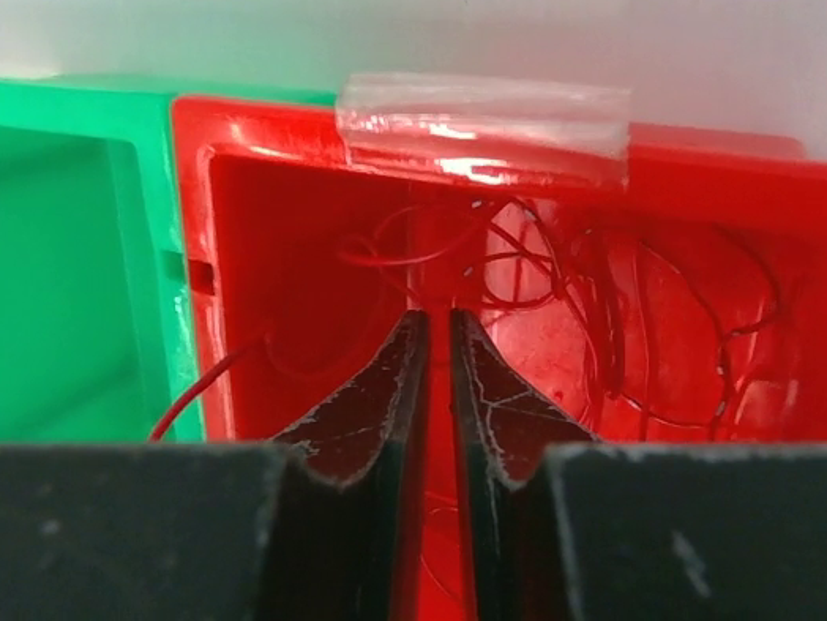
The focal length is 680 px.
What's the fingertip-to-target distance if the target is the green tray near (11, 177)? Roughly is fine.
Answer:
~152 mm
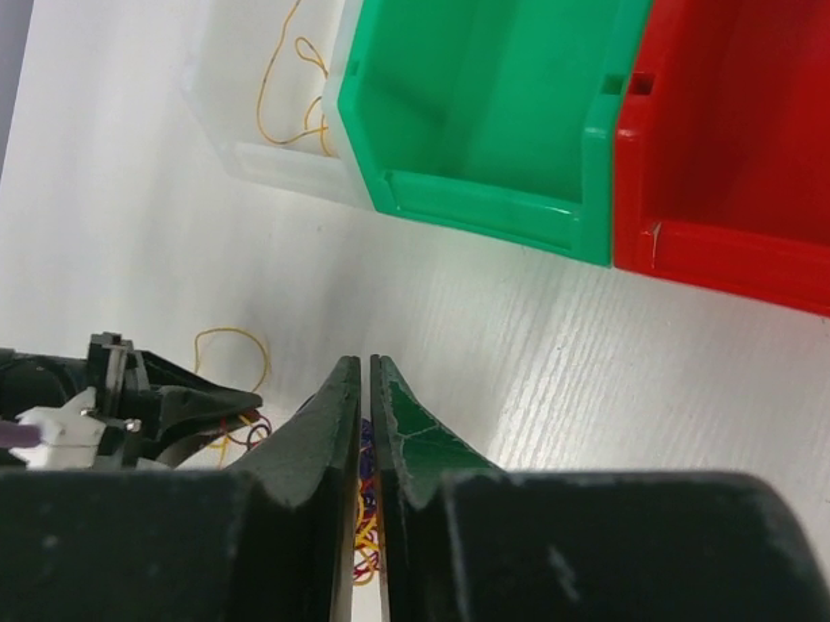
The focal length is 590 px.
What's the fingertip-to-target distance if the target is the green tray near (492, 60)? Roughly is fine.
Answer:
~213 mm
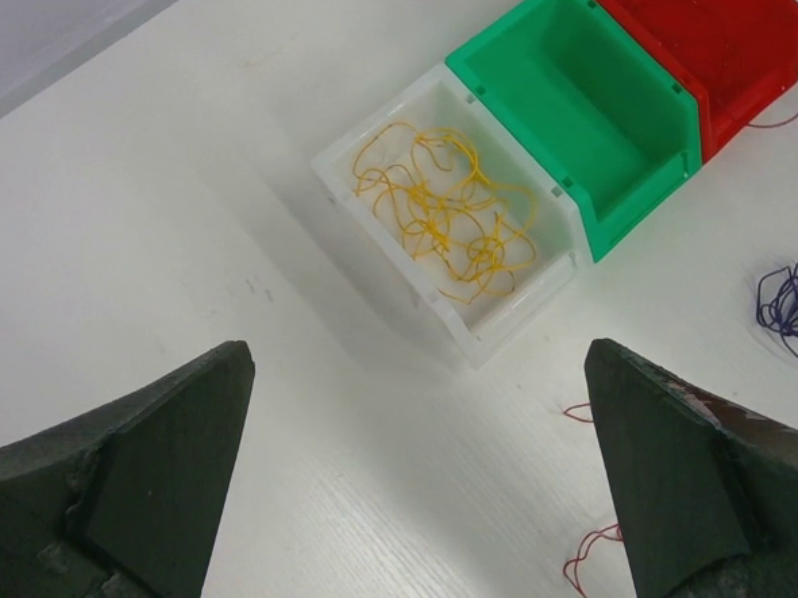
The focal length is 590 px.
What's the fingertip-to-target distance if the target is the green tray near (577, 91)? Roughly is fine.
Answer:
~413 mm
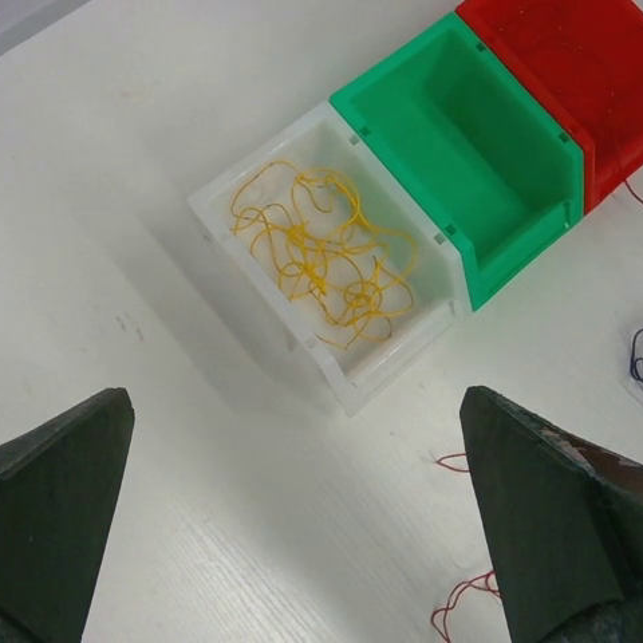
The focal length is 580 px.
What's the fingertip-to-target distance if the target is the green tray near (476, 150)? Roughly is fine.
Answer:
~399 mm
